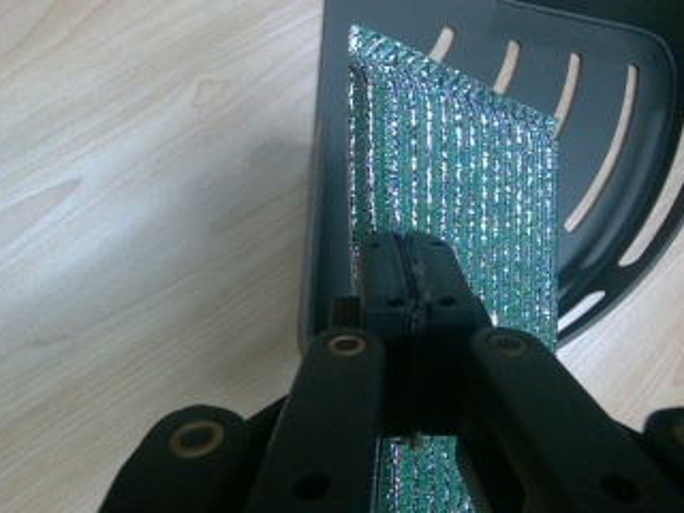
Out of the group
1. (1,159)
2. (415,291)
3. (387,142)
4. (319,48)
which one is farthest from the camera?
(319,48)

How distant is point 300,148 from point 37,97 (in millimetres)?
122

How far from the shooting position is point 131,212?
21.9cm

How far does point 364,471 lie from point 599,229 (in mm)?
261

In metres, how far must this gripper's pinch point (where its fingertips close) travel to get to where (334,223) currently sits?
0.123

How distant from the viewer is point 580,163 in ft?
0.867

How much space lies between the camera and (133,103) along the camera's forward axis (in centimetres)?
22.4

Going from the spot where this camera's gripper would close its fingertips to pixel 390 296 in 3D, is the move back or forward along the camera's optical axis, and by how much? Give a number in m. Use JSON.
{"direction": "back", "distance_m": 0.027}

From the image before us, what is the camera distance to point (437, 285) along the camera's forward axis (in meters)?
0.090

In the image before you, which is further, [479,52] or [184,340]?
[479,52]

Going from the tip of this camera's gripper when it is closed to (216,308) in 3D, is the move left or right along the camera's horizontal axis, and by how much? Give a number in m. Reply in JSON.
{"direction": "left", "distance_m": 0.072}

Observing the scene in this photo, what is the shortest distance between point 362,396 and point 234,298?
0.170 meters

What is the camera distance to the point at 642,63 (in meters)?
0.279

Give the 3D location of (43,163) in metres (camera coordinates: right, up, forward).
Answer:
(-0.135, 0.042, 0.214)

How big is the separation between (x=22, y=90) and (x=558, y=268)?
0.282 meters

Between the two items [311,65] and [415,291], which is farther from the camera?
[311,65]

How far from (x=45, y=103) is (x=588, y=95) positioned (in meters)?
0.290

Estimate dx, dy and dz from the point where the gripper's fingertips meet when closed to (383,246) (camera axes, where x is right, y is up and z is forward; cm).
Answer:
(-0.3, 1.0, 0.1)

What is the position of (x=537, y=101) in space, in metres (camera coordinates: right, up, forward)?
(0.113, 0.090, 0.264)

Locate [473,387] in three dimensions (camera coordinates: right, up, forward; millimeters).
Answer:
(21, -21, 72)

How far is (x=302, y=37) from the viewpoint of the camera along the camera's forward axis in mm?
242

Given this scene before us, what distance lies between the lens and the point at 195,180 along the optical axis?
0.226 meters

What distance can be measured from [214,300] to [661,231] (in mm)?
230

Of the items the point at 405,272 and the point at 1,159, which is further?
the point at 1,159

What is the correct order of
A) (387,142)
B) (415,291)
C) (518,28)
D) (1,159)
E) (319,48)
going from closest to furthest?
(415,291) < (387,142) < (1,159) < (319,48) < (518,28)

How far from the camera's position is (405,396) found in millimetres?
84

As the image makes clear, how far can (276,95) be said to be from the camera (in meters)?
0.237
